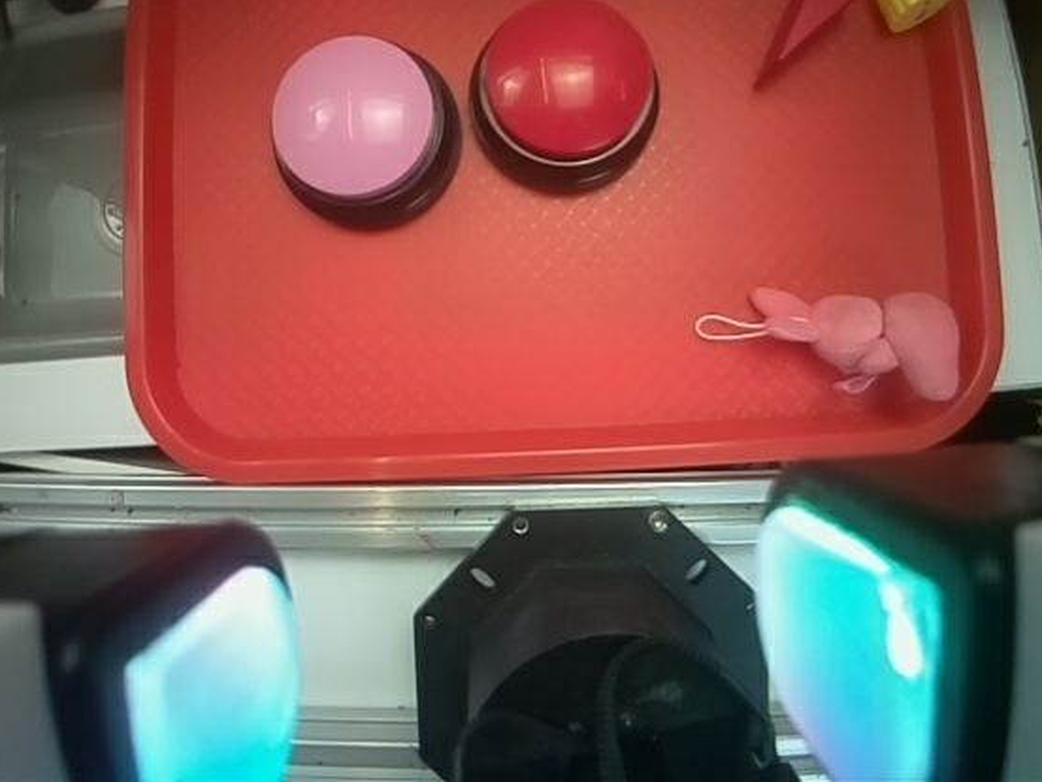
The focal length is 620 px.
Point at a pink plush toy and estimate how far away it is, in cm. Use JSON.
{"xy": [867, 338], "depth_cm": 27.8}
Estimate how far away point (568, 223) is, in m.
0.301
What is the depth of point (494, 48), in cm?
27.8
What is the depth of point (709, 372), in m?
0.299
